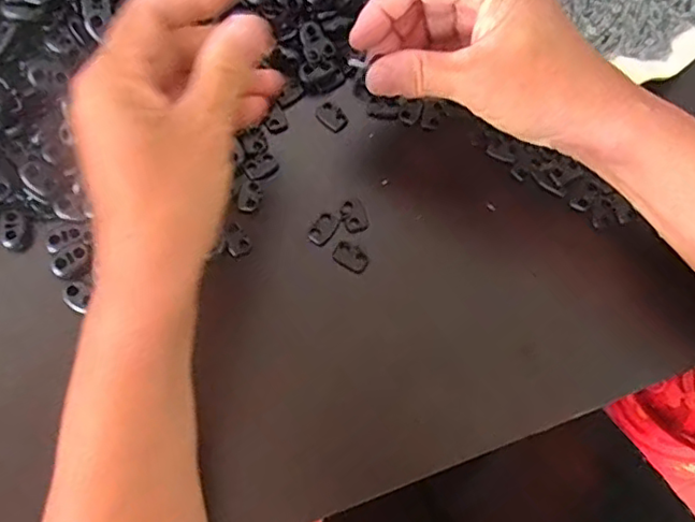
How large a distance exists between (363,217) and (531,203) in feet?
0.315

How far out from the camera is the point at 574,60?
0.292 meters

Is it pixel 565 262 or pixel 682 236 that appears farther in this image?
pixel 565 262

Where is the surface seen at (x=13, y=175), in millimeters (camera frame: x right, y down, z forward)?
(-174, -44, 334)

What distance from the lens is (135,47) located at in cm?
26.3

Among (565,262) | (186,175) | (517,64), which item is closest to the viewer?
(186,175)

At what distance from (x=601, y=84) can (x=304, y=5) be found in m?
0.176

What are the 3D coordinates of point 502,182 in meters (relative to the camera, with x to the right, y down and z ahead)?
(0.087, -0.045, 0.370)

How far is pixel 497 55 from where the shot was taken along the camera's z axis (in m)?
0.293

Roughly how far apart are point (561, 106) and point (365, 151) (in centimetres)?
12.0

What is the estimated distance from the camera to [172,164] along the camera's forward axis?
10.03 inches

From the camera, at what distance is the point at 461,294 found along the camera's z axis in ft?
1.149

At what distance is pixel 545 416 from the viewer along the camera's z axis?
0.320 meters

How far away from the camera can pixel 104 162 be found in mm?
253

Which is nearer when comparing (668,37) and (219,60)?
(219,60)

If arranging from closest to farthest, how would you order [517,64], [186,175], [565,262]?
[186,175], [517,64], [565,262]

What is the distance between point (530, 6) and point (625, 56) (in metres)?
0.117

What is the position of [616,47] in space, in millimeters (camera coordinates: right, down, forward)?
(155, -123, 381)

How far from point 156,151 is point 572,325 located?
23.0 cm

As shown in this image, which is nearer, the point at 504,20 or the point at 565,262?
the point at 504,20

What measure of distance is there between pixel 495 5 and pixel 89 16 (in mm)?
200

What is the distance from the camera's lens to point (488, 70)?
0.965ft

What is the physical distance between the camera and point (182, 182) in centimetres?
25.6
